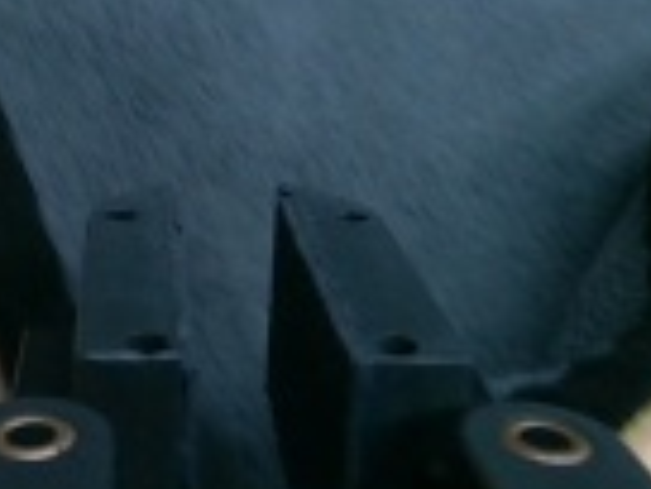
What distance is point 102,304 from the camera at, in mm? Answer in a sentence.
The z-distance from the camera to point 102,304 is 83 mm.

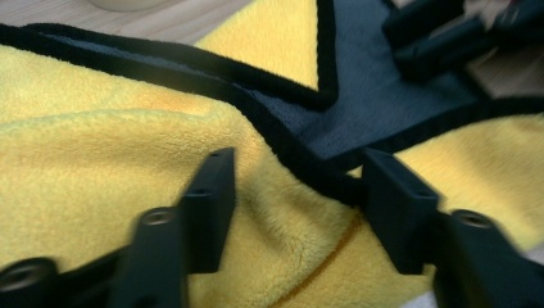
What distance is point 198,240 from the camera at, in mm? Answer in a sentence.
The z-distance from the camera to point 198,240 is 71 mm.

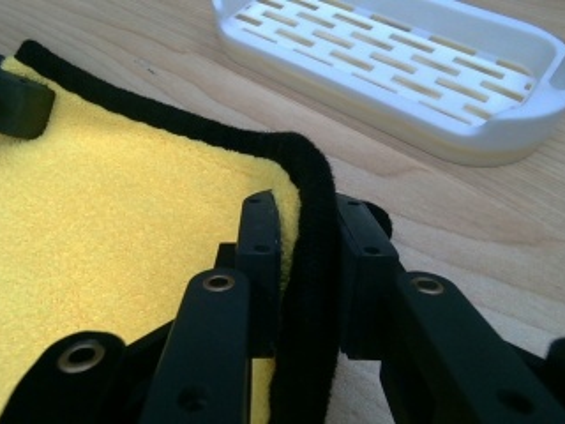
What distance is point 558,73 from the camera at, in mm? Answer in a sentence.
The z-distance from the camera to point 558,73 is 136 mm.

